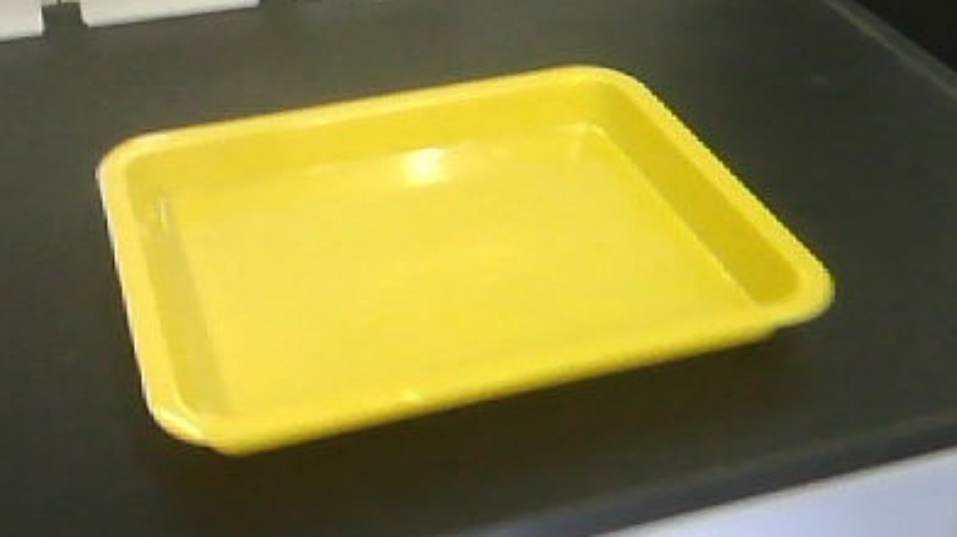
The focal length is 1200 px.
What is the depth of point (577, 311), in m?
0.629
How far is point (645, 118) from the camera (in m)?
0.719
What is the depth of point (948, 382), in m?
0.584
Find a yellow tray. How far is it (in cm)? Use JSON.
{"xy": [352, 264], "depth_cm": 66.4}
